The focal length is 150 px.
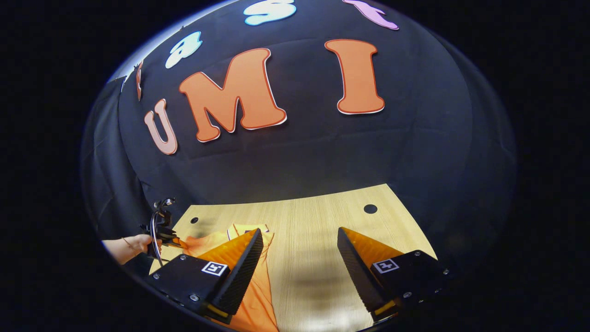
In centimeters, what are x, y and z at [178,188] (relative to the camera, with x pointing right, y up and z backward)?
(-66.5, -12.0, -64.0)

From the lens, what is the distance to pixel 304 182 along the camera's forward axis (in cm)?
58.8

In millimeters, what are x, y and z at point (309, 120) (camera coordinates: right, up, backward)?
(41, 170, -422)

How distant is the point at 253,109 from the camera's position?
0.402 m

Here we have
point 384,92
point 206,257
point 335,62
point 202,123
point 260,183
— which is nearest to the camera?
point 206,257

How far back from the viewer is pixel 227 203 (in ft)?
2.292

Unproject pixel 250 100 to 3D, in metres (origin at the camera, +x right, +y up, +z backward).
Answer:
(-0.135, 0.235, -0.384)

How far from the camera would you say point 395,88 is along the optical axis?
1.050ft

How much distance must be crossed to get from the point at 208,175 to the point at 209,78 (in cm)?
46.3

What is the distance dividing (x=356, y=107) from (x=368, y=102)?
0.046 metres

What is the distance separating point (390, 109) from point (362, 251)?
0.475m

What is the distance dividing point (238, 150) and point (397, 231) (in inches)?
24.98

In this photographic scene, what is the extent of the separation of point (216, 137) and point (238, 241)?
472 millimetres

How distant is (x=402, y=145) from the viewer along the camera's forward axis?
0.444m

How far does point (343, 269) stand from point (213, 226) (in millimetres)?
569

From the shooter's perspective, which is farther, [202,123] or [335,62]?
[202,123]

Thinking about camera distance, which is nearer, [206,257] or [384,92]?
[206,257]

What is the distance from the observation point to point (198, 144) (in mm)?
489

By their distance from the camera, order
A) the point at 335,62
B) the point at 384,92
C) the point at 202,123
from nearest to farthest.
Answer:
the point at 335,62
the point at 384,92
the point at 202,123

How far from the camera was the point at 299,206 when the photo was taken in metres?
0.609

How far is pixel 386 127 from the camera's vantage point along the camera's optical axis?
1.349 ft

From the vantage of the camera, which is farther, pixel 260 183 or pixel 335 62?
pixel 260 183

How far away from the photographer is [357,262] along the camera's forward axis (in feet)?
0.259
